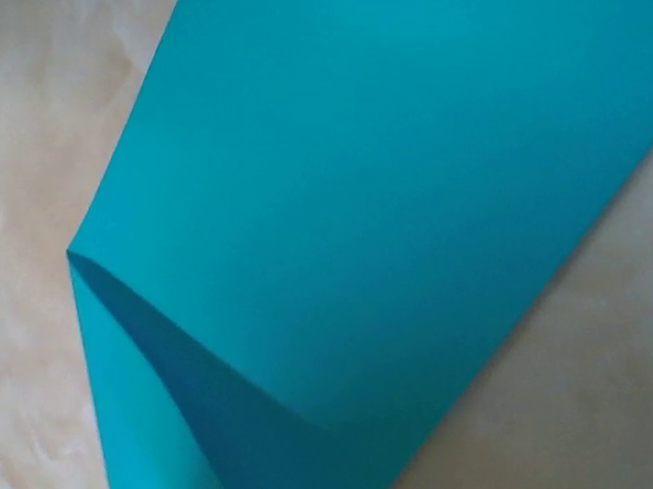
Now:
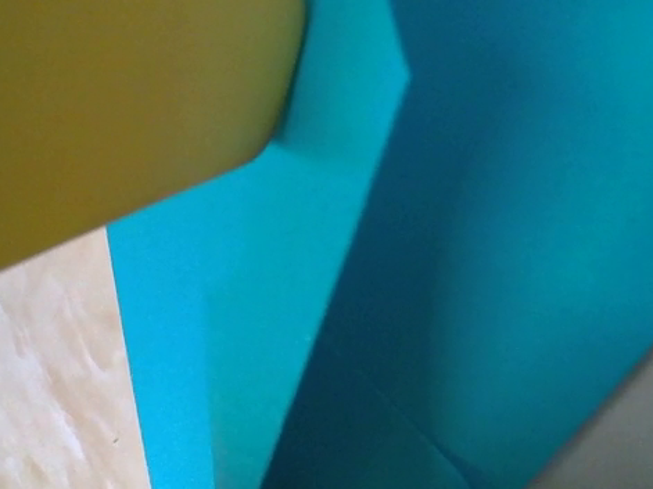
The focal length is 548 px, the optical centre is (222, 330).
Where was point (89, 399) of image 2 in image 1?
[36, 481]
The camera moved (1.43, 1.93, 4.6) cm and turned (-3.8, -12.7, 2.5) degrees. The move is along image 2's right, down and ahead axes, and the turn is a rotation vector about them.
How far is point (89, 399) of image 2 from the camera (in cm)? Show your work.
In image 1: (36, 481)
Lens distortion: small
Without the rotation = (36, 481) rotated by (3.8, 12.7, -2.5) degrees = (171, 441)
Disparity in x = 171 - 89 = 82 px
Pixels from centre = 171 - 222 = -51 px
Depth = (focal length * move right - pixels from centre * move ahead) / disparity = (548 * 1.43 - (-51) * 4.6) / 82 = (783.64 - (-234.6)) / 82 = 1018.24 / 82 = 12.4 cm
